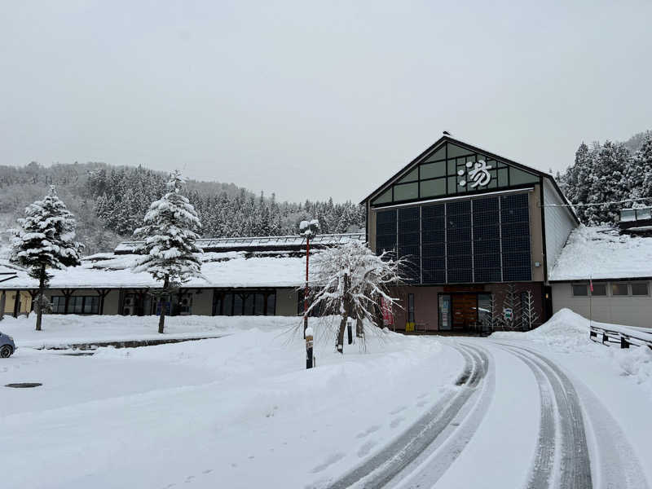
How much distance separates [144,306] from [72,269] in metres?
9.55

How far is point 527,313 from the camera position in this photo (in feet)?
99.2

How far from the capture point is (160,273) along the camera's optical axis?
29.0 m

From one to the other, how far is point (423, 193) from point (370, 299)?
64.6 ft

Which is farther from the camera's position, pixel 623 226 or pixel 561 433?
pixel 623 226

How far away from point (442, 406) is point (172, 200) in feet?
83.2

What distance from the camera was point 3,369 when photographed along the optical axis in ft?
47.7

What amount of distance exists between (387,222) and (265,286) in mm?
11158

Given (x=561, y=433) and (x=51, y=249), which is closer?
(x=561, y=433)

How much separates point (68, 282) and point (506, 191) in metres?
38.1

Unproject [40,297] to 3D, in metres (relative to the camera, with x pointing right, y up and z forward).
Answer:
(-19.51, -3.59, 29.78)

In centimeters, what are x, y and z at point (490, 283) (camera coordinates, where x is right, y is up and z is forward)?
(1166, -275, 3095)

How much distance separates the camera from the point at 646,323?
88.7ft

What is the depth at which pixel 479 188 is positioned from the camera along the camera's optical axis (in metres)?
32.3

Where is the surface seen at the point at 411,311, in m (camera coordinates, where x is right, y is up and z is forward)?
(6.80, -5.37, 34.81)

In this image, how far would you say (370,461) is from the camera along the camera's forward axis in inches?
208

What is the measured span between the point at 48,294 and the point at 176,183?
23.7 metres

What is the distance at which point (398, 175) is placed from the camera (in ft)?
117

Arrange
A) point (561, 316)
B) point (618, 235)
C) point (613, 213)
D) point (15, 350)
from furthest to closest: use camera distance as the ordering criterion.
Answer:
1. point (613, 213)
2. point (618, 235)
3. point (561, 316)
4. point (15, 350)

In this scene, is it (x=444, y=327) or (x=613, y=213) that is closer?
(x=444, y=327)

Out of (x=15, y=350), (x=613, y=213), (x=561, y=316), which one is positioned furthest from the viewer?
(x=613, y=213)

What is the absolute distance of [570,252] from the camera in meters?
33.2

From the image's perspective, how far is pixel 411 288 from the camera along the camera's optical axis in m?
34.6
